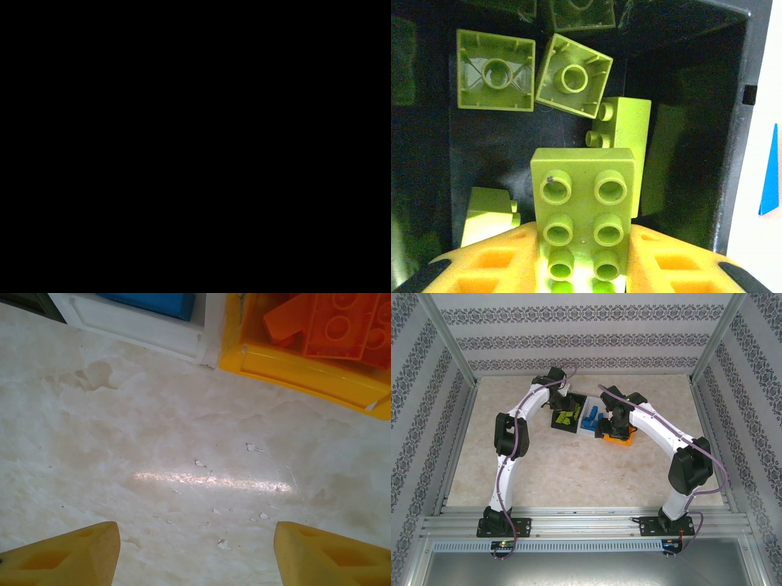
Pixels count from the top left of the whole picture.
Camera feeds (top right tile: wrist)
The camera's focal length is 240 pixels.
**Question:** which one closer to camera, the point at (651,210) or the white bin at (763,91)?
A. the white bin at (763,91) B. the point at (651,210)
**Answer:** A.

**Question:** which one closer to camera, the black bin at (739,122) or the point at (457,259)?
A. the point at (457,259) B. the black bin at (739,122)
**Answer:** A.

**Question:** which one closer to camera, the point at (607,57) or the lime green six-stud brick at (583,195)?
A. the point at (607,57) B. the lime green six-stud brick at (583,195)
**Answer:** B.

